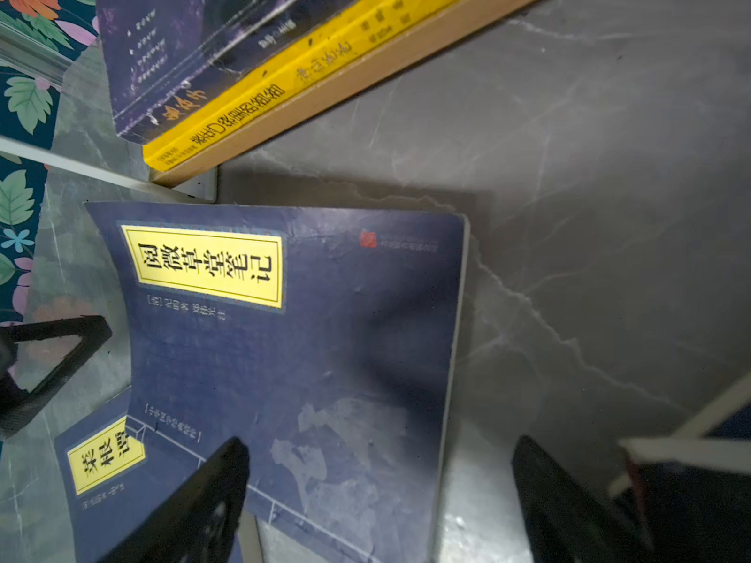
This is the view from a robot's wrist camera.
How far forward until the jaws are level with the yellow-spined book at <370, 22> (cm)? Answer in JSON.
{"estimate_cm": 6.0}

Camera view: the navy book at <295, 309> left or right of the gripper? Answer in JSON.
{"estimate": "left"}

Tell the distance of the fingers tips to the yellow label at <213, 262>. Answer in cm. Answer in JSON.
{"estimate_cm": 11.0}

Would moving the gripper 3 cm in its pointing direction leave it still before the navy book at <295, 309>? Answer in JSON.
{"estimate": true}

